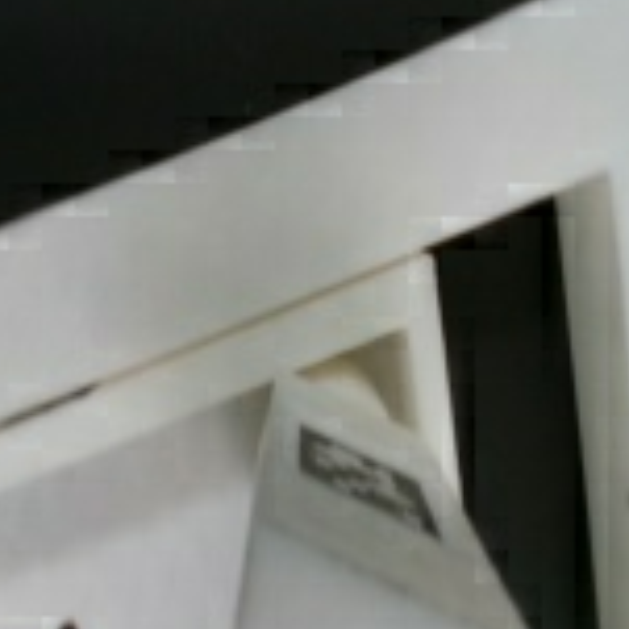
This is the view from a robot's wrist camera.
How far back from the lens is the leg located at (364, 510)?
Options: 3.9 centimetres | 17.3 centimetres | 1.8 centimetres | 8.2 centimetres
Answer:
8.2 centimetres
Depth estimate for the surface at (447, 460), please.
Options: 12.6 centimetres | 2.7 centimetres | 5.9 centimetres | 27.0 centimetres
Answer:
12.6 centimetres
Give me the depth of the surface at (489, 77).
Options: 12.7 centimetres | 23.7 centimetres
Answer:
12.7 centimetres
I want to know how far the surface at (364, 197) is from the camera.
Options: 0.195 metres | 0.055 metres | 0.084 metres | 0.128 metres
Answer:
0.128 metres
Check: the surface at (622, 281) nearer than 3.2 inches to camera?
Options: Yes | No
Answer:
No
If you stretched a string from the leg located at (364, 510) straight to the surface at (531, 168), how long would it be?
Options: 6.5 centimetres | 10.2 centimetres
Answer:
6.5 centimetres
